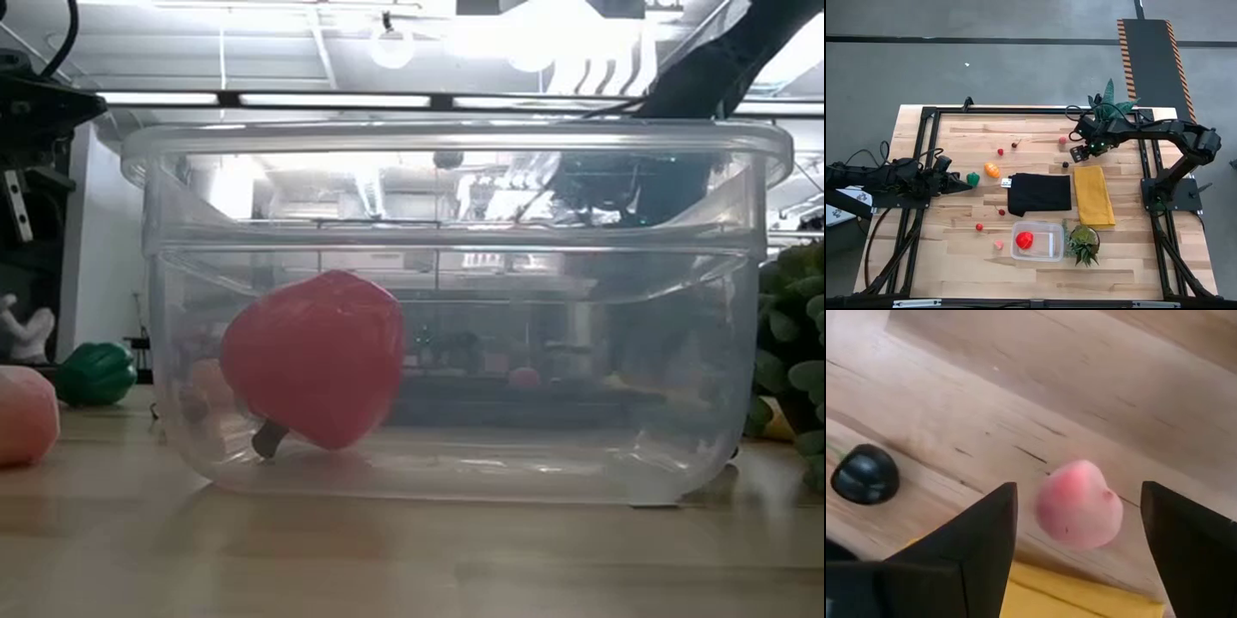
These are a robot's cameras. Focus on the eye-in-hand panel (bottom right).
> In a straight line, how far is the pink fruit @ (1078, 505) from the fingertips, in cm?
Approx. 1.3 cm
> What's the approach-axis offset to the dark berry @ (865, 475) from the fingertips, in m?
Approx. 0.019 m
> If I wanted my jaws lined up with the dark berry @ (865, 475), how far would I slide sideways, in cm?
8.5 cm to the left
